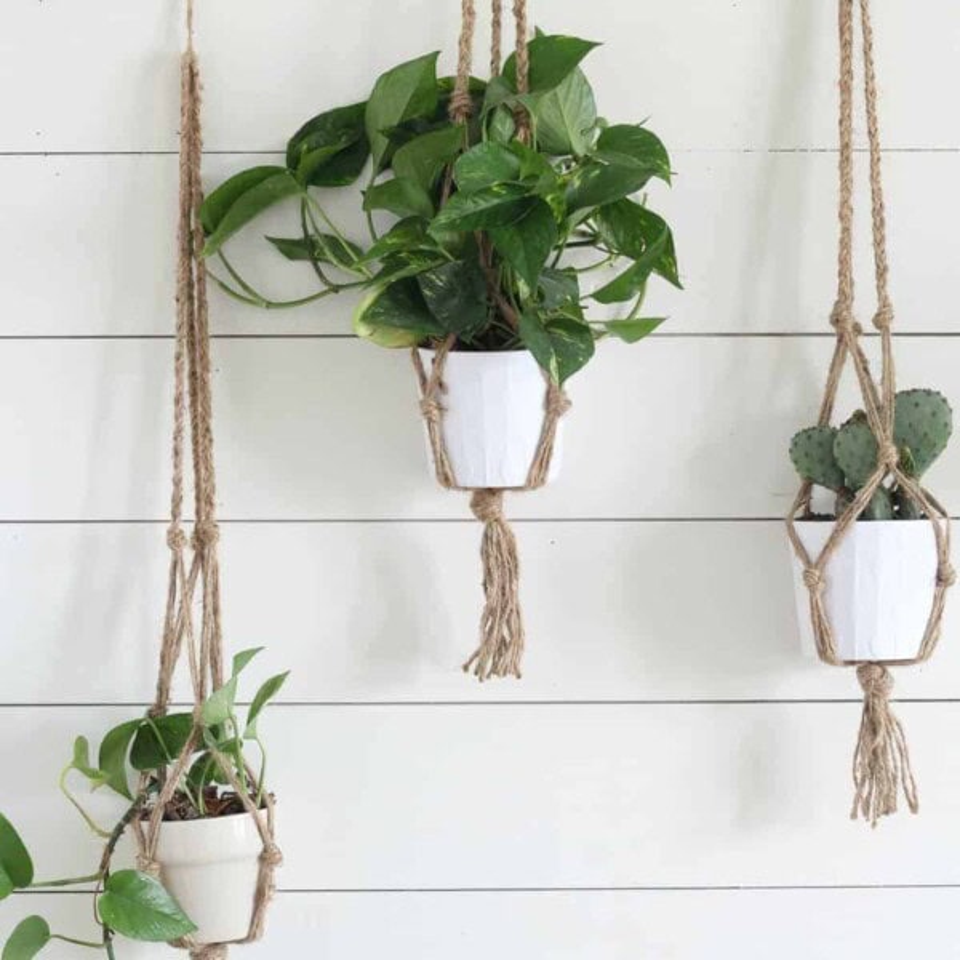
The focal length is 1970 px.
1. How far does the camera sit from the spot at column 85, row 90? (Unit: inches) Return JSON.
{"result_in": 68.9}
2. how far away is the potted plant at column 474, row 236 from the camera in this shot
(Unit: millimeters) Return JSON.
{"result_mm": 1617}
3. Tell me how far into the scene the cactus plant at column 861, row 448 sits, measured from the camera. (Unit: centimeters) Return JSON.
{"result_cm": 164.3}
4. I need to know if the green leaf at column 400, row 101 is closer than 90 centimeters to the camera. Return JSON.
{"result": false}
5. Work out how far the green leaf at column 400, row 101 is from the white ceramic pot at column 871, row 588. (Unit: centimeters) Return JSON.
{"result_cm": 55.9}
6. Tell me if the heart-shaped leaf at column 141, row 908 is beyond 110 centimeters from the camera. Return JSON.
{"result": true}
